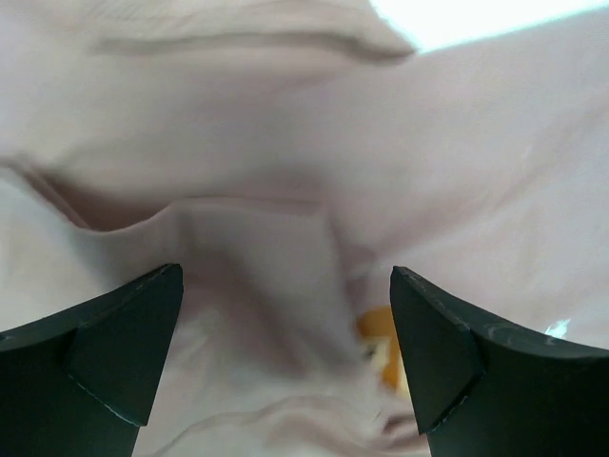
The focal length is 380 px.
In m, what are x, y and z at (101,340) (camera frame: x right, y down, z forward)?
(-0.048, 0.026, 0.091)

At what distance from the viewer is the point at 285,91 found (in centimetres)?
14.3

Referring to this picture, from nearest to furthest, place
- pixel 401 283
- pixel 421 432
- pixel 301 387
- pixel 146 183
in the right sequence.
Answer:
pixel 421 432
pixel 401 283
pixel 146 183
pixel 301 387

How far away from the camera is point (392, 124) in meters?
0.151

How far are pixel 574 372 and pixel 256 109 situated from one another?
0.128 meters

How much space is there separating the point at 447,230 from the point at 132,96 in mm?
144

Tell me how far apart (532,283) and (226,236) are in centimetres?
15.3

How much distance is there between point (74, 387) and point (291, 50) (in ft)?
0.410

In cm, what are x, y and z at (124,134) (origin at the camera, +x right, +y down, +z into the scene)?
(-6.7, -3.8, 14.4)

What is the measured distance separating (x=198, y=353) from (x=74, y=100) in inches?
4.69

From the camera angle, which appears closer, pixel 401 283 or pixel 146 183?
pixel 401 283

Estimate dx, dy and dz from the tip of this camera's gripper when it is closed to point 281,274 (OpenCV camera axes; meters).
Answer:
(-0.002, 0.002, 0.012)

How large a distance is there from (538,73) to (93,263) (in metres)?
0.197

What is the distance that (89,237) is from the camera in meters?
0.149

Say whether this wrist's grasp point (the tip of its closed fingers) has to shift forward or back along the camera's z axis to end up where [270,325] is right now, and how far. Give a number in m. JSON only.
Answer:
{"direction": "forward", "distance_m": 0.024}

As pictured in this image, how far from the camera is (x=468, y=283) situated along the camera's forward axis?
0.184 m

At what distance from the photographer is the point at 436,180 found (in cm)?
16.1

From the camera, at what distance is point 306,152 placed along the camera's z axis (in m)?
0.153

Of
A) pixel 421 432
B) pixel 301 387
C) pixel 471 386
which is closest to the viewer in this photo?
pixel 471 386

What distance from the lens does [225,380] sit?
18.4 cm

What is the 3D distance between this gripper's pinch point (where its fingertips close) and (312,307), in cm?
3.0

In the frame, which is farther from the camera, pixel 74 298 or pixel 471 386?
pixel 74 298

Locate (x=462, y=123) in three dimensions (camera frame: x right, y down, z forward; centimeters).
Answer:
(6.8, -4.5, 15.3)

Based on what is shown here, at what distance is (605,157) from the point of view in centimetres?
16.4

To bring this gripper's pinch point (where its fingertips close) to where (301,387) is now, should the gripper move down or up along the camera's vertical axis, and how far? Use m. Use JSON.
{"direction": "down", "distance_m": 0.064}

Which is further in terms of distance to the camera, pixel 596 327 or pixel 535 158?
pixel 596 327

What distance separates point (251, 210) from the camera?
0.151 m
